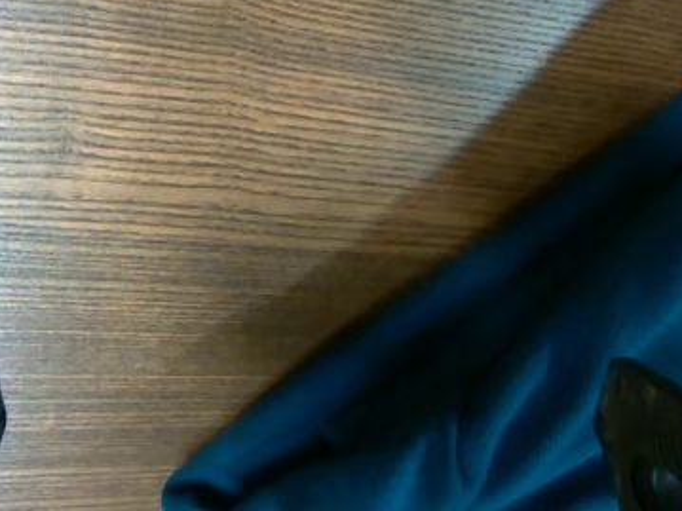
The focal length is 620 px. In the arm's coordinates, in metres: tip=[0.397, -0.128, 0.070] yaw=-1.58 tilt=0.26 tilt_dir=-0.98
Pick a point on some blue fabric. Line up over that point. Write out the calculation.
Blue fabric: pixel (681, 280)
Going straight down, the gripper lands at: (240, 201)
Error right in the picture: about 0.122 m
Error up in the picture: about -0.022 m
Picture right, in the arm's axes = (cos(yaw), sin(yaw)) = (cos(-1.58), sin(-1.58)) = (-0.009, -1.000)
Picture up, in the arm's axes = (-sin(yaw), cos(yaw)) = (1.000, -0.009)
Move = error right * picture right + error up * picture up = 0.122 * (-0.009, -1.000) + (-0.022) * (1.000, -0.009) = (-0.023, -0.122) m
Target = tip + move = (0.397, -0.128) + (-0.023, -0.122) = (0.374, -0.250) m
Distance to move = sqrt((-0.023)^2 + (-0.122)^2) = 0.124 m
Already lined up (within 0.02 m)? 0.124 >= 0.02, so no
